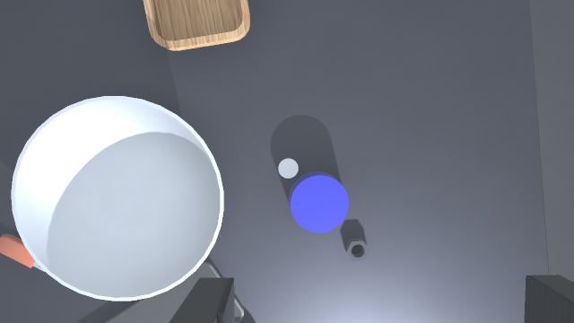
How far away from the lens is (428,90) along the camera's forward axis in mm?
453

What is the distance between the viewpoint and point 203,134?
1.465 feet

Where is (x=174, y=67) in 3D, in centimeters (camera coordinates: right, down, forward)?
(-10.2, -8.5, 43.8)

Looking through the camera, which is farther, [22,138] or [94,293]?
[22,138]

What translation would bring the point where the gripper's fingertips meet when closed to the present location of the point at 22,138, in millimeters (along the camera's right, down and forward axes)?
(-266, -67, 293)

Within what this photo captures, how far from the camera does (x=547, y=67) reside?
1066mm

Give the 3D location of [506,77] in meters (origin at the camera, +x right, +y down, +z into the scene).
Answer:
(0.207, -0.079, 0.456)

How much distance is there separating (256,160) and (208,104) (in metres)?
0.068

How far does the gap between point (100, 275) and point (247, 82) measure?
0.701 feet

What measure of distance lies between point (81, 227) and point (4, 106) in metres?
0.128

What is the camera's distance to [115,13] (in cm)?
42.9

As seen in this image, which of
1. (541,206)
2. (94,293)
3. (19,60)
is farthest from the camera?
(541,206)

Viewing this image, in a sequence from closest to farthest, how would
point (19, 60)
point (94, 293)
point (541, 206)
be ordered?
point (94, 293) → point (19, 60) → point (541, 206)

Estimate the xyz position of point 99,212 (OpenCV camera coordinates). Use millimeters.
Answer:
(-172, 47, 445)

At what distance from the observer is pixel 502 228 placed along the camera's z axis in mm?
474

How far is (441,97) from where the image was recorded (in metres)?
0.455

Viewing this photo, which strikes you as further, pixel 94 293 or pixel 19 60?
pixel 19 60

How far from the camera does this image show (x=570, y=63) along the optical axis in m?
1.068

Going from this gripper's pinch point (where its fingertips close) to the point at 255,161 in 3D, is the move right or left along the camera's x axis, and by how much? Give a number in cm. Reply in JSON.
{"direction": "left", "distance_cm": 5.7}

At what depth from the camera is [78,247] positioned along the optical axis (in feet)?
1.404

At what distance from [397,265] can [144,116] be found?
276mm

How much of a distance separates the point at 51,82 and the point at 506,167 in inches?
16.94

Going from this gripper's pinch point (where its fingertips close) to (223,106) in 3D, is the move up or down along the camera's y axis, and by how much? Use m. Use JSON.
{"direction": "up", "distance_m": 0.095}

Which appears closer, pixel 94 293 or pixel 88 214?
pixel 94 293

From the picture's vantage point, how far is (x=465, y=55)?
451 millimetres

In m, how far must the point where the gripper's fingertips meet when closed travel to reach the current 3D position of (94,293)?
0.325

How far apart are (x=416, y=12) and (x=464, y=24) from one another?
46 mm
